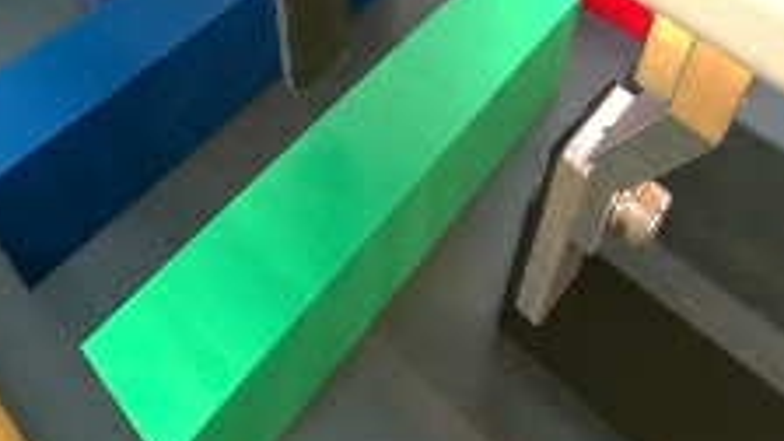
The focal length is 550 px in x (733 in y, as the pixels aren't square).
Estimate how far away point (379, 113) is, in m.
0.183
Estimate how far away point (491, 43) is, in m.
0.202
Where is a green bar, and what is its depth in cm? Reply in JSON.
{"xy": [225, 344], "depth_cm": 14.1}
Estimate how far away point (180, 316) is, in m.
0.145
